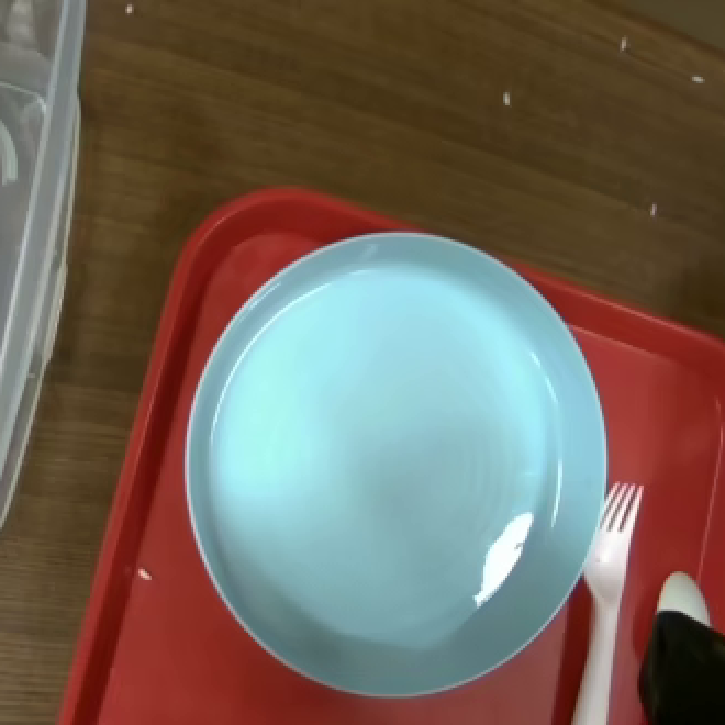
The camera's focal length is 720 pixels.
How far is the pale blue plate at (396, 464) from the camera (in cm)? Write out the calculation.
True size: about 18.6 cm
Edge pixels: (396, 233), (396, 695)
Size in pixels = 695 - 233 = 462 px
Depth = focal length * true size / size in pixels = 720 * 18.6 / 462 = 29.0 cm
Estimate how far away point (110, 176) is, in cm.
28.0
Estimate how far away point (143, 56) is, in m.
0.286
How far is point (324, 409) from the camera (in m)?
0.295
